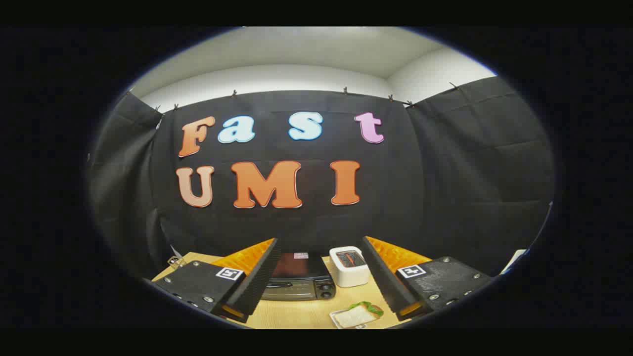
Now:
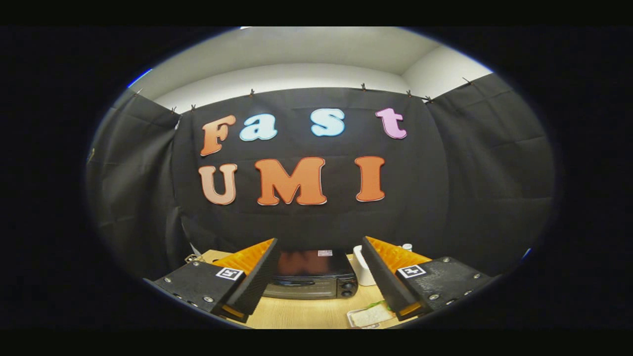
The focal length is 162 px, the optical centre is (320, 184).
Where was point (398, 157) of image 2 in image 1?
[374, 161]
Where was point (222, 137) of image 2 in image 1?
[201, 139]
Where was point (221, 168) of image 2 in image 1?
[198, 170]
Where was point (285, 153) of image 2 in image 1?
[261, 156]
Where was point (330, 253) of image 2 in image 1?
[306, 255]
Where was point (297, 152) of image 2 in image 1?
[273, 155]
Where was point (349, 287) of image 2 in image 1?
[327, 289]
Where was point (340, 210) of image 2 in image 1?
[315, 213]
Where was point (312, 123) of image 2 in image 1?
[290, 127]
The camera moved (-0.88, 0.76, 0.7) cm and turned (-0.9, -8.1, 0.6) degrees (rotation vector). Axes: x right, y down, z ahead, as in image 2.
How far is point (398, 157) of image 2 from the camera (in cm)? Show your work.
Match in image 1: (374, 161)
Lens distortion: too large to triangulate
Depth ≈ 86.5 cm
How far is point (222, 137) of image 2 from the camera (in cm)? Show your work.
Match in image 1: (201, 139)
Lens distortion: too large to triangulate
Depth ≈ 87.0 cm
